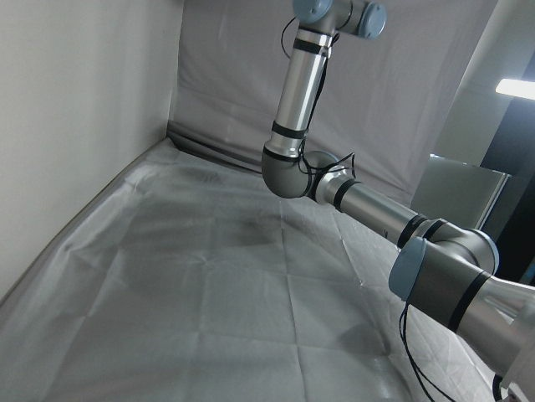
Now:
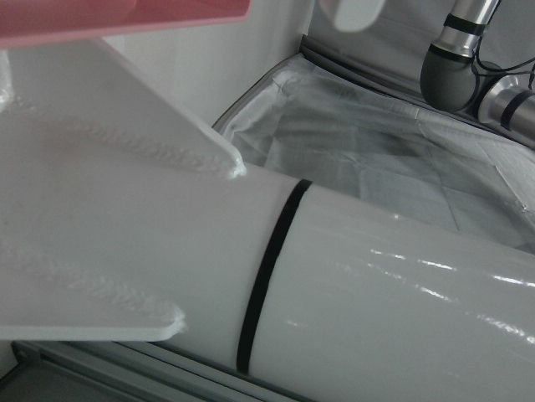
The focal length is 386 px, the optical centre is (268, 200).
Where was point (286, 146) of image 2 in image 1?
[132, 255]
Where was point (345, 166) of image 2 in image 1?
[192, 268]
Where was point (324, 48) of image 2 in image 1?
[191, 133]
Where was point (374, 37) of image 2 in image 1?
[235, 121]
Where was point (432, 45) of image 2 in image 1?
[265, 148]
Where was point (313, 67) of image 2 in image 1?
[177, 154]
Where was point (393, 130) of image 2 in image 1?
[251, 215]
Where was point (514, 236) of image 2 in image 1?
[346, 319]
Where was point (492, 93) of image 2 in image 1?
[325, 180]
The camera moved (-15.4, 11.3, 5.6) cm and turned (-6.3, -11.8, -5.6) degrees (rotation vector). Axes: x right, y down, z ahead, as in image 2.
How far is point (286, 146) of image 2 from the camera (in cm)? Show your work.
Same point in image 1: (132, 255)
Lens distortion: small
Without the rotation = (132, 255) rotated by (6.3, 11.8, 5.6) degrees = (215, 202)
Disparity in x = 215 - 286 = -71 px
Pixels from centre = 215 - 268 = -53 px
Depth = (focal length * move right - pixels from centre * move ahead) / disparity = (386 * (-15.4) - (-53) * 5.6) / (-71) = (-5944.4 - (-296.8)) / (-71) = -5647.6 / (-71) = 79.5 cm
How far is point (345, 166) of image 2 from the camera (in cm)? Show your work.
Same point in image 1: (192, 268)
Lens distortion: small
Without the rotation = (192, 268) rotated by (6.3, 11.8, 5.6) degrees = (269, 220)
Disparity in x = 269 - 345 = -76 px
Pixels from centre = 269 - 268 = 1 px
Depth = (focal length * move right - pixels from centre * move ahead) / disparity = (386 * (-15.4) - 1 * 5.6) / (-76) = (-5944.4 - 5.6) / (-76) = -5950 / (-76) = 78.3 cm
